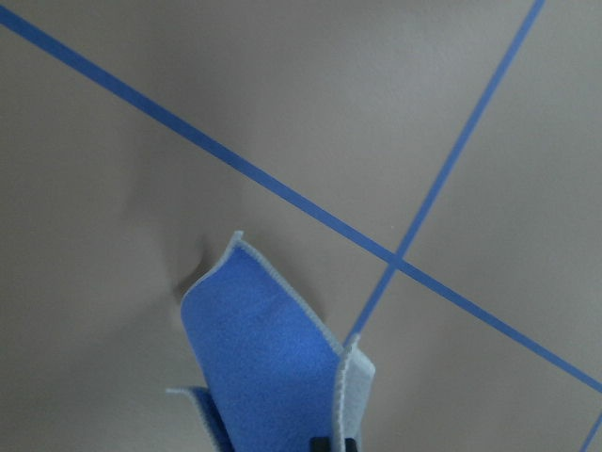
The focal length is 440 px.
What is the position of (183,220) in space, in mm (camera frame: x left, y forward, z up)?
(89, 332, 6)

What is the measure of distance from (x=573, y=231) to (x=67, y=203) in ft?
1.606

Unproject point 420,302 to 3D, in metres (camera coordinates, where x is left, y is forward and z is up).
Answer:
(-0.116, 0.423, -0.072)

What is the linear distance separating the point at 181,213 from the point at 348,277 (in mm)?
156

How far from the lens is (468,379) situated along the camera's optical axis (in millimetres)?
465

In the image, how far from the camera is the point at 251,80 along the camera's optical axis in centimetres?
32.9

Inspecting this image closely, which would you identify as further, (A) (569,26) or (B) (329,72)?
(A) (569,26)

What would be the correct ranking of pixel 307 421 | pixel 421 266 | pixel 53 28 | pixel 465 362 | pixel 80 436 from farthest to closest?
1. pixel 465 362
2. pixel 421 266
3. pixel 80 436
4. pixel 53 28
5. pixel 307 421

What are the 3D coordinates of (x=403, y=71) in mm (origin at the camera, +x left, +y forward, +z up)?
(-87, 370, 133)

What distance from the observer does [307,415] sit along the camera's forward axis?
0.666ft

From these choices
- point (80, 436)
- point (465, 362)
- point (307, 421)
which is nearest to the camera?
point (307, 421)

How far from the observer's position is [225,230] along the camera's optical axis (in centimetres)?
34.4

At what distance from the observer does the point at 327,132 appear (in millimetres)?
357

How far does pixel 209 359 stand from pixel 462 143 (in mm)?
292

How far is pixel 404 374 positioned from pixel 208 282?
0.231 metres

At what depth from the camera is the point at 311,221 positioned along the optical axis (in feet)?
1.207

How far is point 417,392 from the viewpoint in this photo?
44.4 centimetres

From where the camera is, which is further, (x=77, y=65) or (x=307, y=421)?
(x=77, y=65)

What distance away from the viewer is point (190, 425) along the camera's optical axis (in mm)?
367

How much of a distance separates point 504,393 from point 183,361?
1.169 feet

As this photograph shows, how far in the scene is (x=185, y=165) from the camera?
0.325m

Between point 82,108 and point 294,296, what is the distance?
206 mm

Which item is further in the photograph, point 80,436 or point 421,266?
point 421,266
